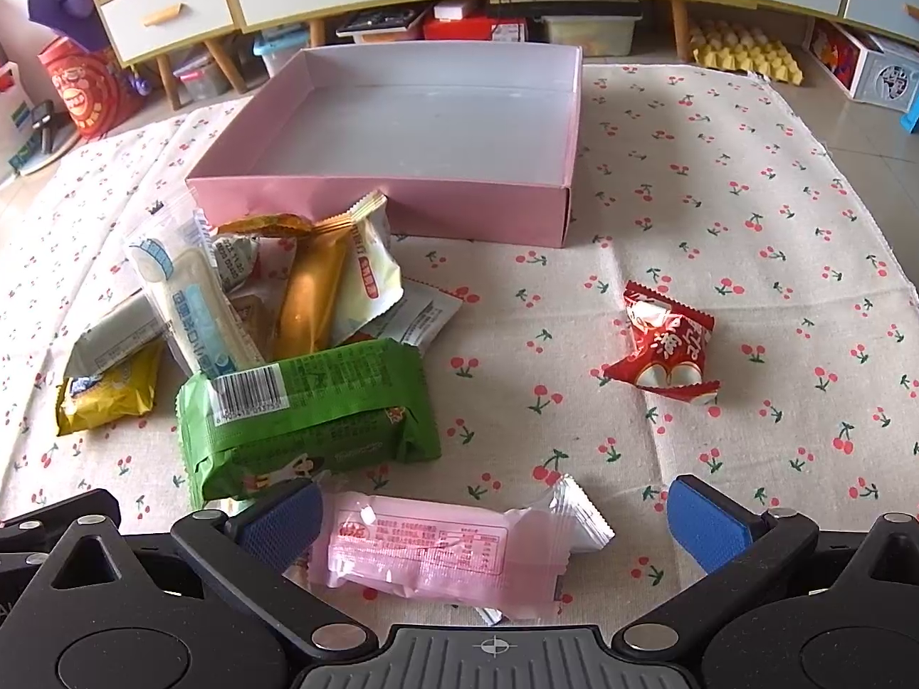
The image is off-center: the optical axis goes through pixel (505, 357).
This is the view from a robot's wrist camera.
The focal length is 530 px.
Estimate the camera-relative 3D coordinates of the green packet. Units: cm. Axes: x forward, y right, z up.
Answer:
(19.8, -5.6, -2.1)
